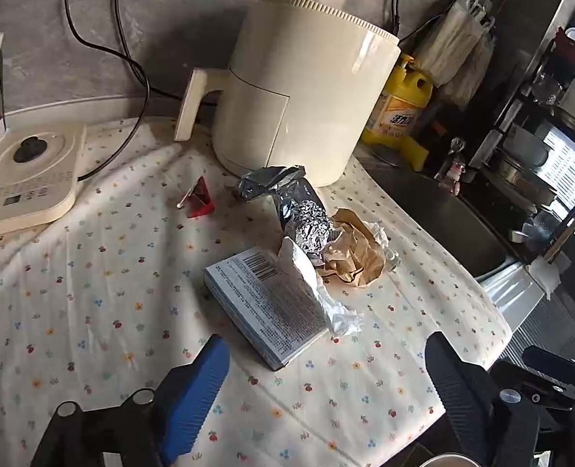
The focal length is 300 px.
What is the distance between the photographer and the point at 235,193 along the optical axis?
0.36m

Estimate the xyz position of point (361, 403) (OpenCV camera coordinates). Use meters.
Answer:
(0.060, 0.144, 0.218)

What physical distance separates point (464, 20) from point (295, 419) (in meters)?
0.82

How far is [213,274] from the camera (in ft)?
0.82

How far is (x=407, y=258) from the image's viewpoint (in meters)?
0.38

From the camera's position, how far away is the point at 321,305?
0.750 ft

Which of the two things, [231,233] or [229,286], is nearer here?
[229,286]

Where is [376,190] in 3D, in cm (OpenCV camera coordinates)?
(15.9, -7.9, 51.7)

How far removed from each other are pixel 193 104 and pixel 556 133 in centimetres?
95.4

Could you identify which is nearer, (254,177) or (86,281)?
(86,281)

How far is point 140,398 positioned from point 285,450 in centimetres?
15.3

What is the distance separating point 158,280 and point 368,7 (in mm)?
633

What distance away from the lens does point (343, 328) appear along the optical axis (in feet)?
0.78

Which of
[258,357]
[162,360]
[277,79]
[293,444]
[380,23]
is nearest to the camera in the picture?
[293,444]

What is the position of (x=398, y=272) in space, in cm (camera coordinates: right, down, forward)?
(14.3, 4.9, 36.4)

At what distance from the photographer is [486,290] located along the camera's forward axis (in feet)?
1.30

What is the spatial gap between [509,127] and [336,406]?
0.84 meters

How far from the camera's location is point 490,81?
60.6 centimetres

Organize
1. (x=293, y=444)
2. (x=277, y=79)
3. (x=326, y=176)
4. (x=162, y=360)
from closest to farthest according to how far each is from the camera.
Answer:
(x=293, y=444) < (x=162, y=360) < (x=277, y=79) < (x=326, y=176)

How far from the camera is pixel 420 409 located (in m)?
0.22

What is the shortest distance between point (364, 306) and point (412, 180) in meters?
0.49

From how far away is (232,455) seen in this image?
16.1 cm
